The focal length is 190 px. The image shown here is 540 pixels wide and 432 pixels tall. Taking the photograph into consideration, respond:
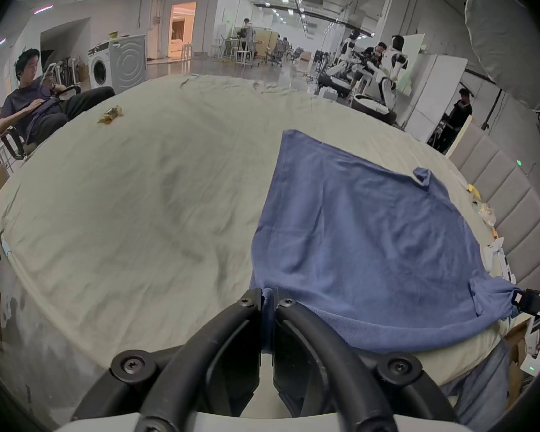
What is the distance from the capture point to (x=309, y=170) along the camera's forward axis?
1.131 ft

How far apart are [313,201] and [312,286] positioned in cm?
14.0

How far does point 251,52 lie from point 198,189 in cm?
596.0

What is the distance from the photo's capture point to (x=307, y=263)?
221mm

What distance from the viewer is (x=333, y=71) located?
290.5 cm

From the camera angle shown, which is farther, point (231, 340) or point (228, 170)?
point (228, 170)

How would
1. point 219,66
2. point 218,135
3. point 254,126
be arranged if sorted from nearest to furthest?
point 218,135 → point 254,126 → point 219,66

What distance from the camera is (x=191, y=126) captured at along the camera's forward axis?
382 mm

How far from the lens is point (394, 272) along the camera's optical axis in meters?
0.23

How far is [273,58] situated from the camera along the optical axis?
462.7 centimetres

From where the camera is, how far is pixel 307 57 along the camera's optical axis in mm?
4593

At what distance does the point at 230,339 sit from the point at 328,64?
496.7 centimetres

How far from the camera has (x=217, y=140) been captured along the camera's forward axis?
0.36m

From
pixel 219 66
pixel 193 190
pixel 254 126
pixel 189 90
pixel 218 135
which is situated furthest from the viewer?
pixel 219 66

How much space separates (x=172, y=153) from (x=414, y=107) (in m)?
3.94

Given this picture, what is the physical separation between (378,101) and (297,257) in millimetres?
3230

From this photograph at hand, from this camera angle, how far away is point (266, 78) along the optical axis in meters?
3.19

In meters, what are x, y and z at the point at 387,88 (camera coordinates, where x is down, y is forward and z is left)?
(-1.879, 1.971, -1.764)

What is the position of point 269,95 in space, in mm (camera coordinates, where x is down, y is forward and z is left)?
(-489, 653, -1)

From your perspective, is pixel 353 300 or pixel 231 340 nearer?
pixel 231 340

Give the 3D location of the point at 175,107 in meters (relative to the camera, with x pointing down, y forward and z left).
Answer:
(-0.323, 0.448, 0.282)

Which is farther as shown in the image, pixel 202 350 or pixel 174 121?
pixel 174 121

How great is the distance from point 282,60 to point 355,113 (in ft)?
19.91
